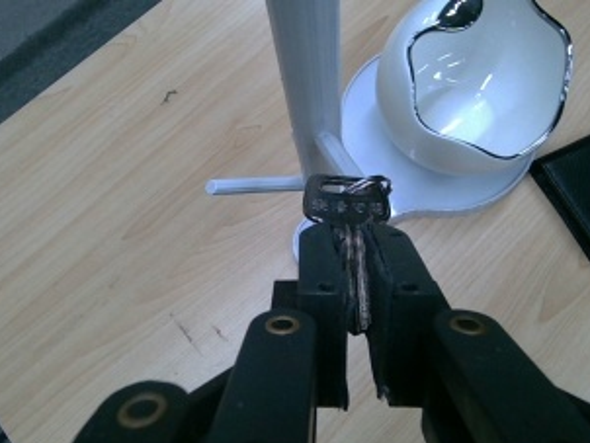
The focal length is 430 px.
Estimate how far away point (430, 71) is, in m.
0.35
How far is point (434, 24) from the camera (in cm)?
26.6
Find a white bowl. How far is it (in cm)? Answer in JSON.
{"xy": [471, 80], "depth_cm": 36.0}
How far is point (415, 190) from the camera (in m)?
0.34
